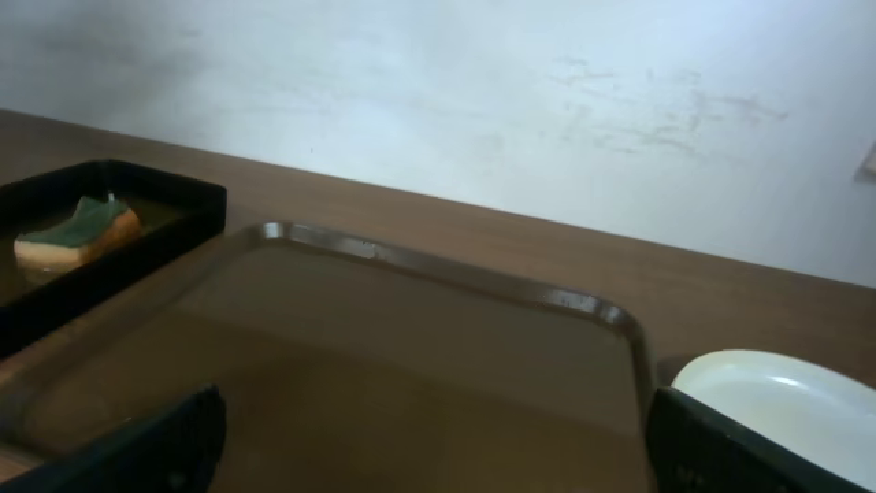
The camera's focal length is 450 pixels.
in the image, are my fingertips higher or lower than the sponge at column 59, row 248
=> lower
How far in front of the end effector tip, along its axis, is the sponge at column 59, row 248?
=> around 27.5 cm
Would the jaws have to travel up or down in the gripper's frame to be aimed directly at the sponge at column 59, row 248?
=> down
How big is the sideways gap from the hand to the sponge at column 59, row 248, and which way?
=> 33.0 cm left
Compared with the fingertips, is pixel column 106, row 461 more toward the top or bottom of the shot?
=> bottom
